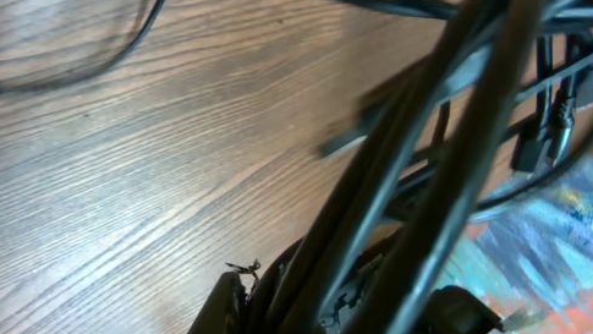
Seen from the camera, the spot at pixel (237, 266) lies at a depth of 43 cm.
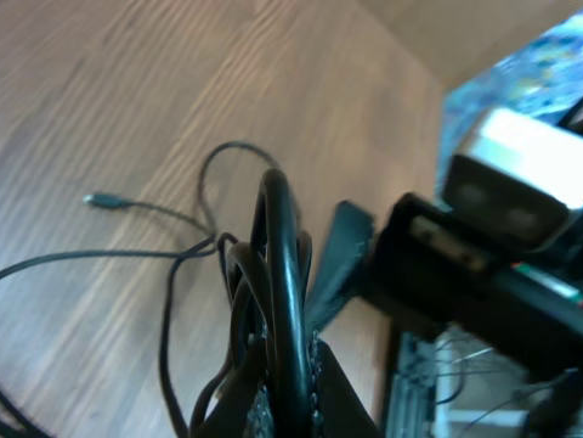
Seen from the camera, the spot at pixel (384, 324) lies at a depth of 54 cm.
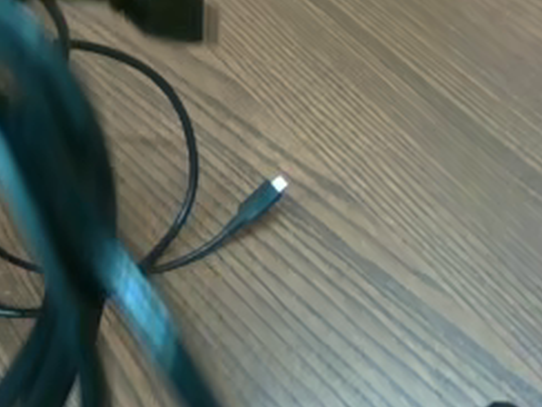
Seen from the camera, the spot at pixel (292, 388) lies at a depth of 37 cm.
